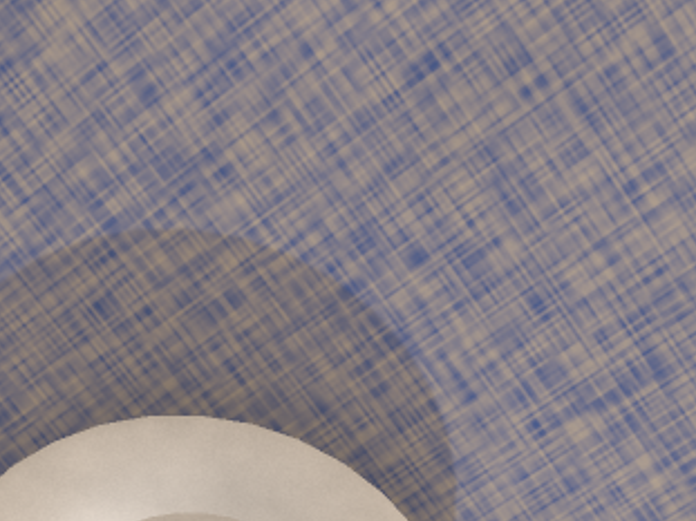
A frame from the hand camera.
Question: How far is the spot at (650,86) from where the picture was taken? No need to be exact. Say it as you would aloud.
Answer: Two hundred twenty-seven millimetres.

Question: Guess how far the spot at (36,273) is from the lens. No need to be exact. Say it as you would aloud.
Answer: Two hundred thirty-four millimetres.

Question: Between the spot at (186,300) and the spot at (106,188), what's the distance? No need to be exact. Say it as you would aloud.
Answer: Thirty-six millimetres.

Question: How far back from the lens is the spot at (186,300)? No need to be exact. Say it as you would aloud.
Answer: Two hundred thirty-six millimetres.

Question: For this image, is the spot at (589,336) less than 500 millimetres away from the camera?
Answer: Yes.

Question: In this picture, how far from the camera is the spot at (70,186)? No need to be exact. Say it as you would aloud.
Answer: Two hundred thirty millimetres.

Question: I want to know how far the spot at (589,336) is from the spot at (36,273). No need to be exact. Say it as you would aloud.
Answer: One hundred fifty millimetres.

